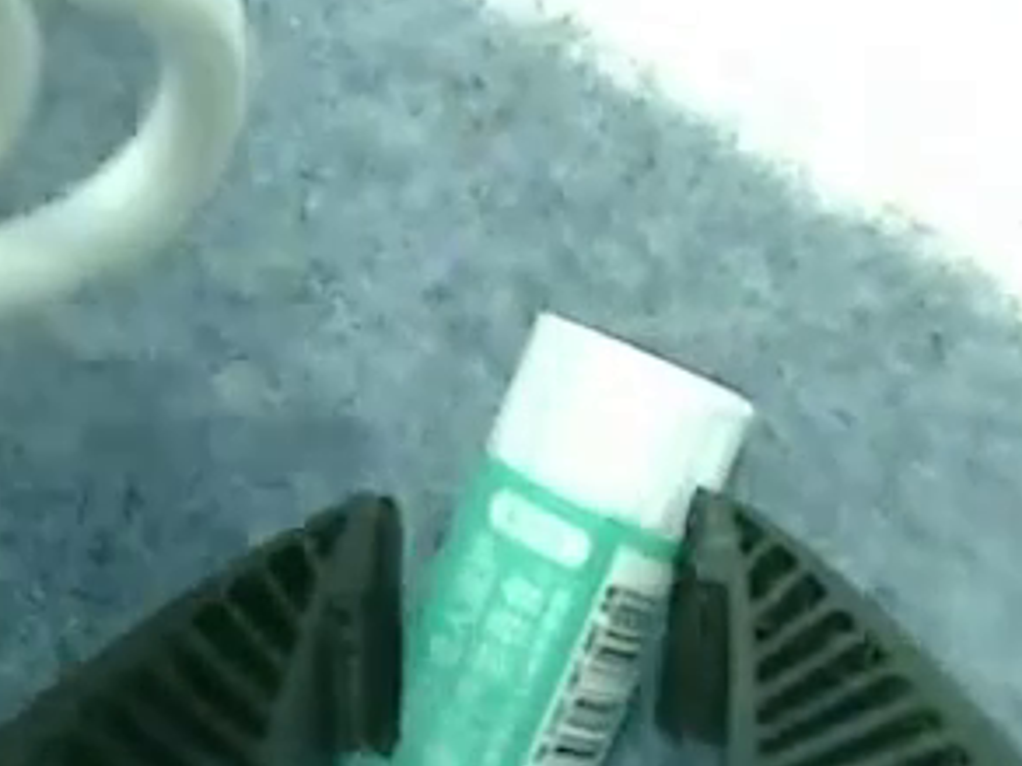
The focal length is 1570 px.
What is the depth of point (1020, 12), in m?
0.139
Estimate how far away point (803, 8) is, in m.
0.143
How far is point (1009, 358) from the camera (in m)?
0.137
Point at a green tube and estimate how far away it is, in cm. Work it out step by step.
Position in the image: (526, 757)
Endpoints: (408, 677), (605, 761)
Apparent size = √((605 - 408)² + (761 - 677)²) = 214 px
Actual size ≈ 1.8 cm
Depth = focal length × actual size / apparent size = 1570 × 1.8 / 214 = 13.2 cm
